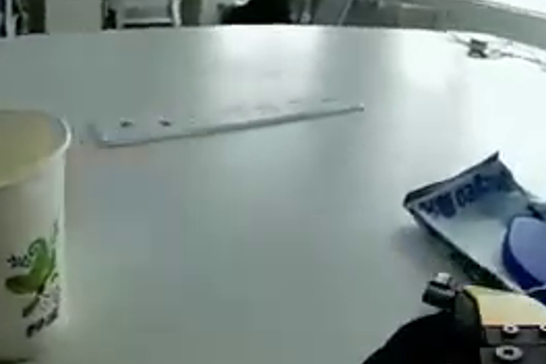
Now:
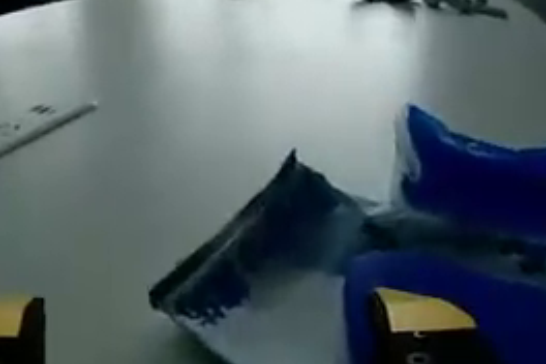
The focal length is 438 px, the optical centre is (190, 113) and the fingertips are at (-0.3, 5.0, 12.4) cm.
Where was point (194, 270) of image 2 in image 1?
[430, 192]
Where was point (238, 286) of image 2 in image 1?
[452, 208]
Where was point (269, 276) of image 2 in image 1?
[469, 212]
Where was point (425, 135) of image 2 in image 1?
out of view
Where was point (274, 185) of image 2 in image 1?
[481, 166]
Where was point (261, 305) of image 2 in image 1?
[463, 220]
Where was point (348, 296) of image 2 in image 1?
[507, 236]
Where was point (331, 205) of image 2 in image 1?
[512, 190]
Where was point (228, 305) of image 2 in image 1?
[445, 214]
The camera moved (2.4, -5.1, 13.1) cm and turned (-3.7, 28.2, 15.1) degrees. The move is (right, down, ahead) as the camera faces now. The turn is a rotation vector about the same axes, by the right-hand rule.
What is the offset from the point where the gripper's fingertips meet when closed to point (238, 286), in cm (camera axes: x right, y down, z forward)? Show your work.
Same point in image 1: (452, 208)
Lens distortion: large, but it mostly cancels out here
Without the rotation = (452, 208) rotated by (3.7, -28.2, -15.1) degrees = (221, 132)
Parallax in y = 132 - 286 = -154 px
Pixels from centre = 132 - 113 = 19 px
Depth = (focal length × move down - pixels from centre × move ahead) / parallax = (438 × (-5.1) - 19 × 13.1) / (-154) = (-2233.8 - 248.9) / (-154) = -2482.7 / (-154) = 16.1 cm
Right of the camera ≈ 1.9 cm
Down from the camera ≈ 6.7 cm
Offset = (right, down, depth) - fingertips = (1.9, 6.7, 16.1) - (-0.3, 5.0, 12.4) = (2.2, 1.7, 3.7) cm
Would closing now pinch that exact spot? no
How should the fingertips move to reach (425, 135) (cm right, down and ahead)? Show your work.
Same point in image 1: out of view, so can't triangulate
Depth ≈ 21.5 cm
Right of the camera ≈ 12.8 cm
Down from the camera ≈ 1.2 cm
Offset = (right, down, depth) - fingertips = (12.8, 1.2, 21.5) - (-0.3, 5.0, 12.4) = (13.1, -3.8, 9.1) cm
Would closing now pinch that exact spot? no
